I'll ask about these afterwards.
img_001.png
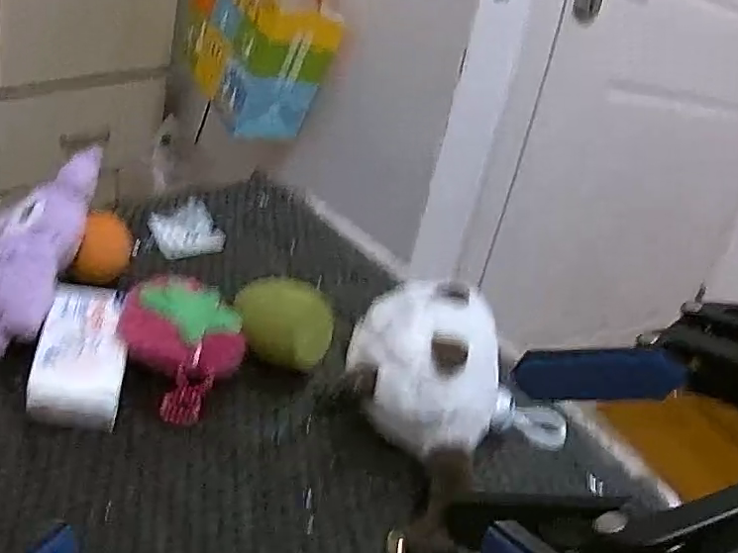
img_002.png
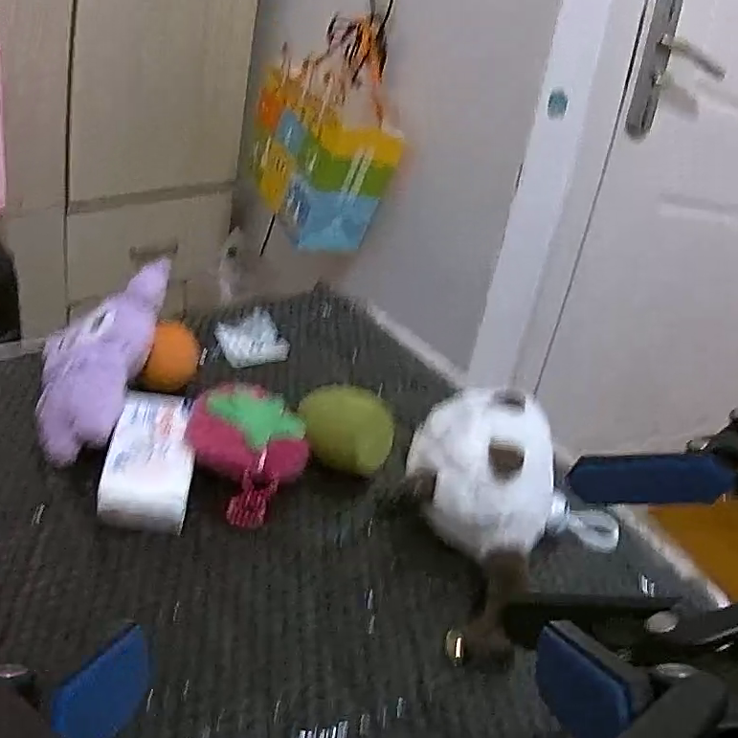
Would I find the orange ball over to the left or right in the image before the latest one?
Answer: left
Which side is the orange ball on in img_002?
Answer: left
